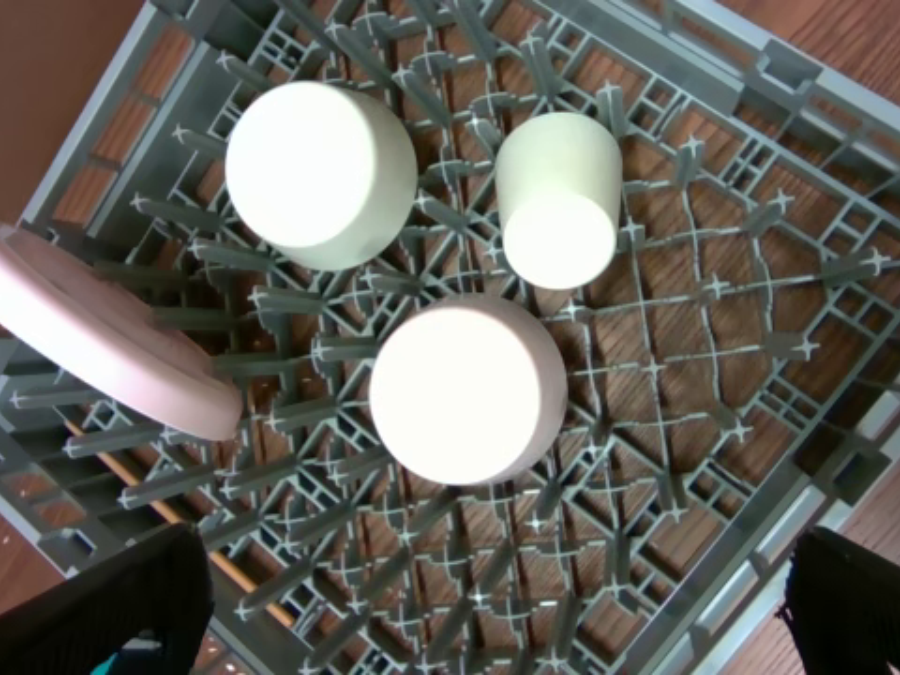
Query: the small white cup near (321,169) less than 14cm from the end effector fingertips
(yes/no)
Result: no
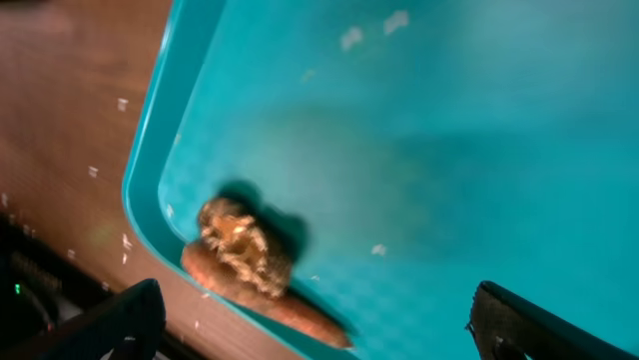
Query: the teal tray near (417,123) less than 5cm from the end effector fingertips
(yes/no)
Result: no
